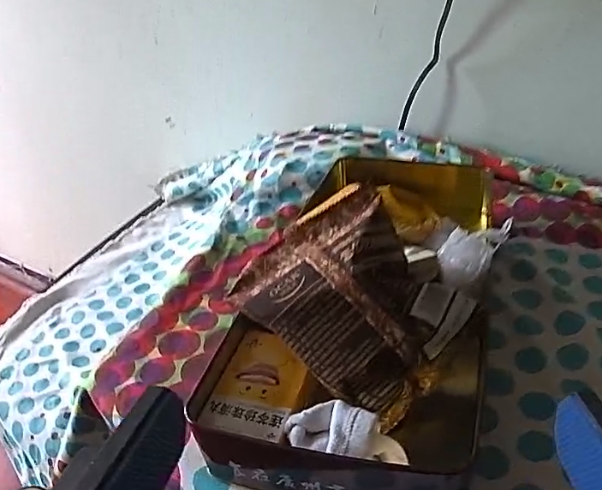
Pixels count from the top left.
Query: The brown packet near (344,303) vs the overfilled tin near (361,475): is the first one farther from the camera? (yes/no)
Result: yes
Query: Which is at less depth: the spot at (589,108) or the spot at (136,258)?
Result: the spot at (589,108)
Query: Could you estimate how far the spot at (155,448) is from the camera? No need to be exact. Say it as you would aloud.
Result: ten centimetres
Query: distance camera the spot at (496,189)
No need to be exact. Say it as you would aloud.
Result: fifty-two centimetres
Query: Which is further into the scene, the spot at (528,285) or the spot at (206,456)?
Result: the spot at (528,285)
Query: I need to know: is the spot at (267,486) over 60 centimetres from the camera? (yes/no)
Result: no
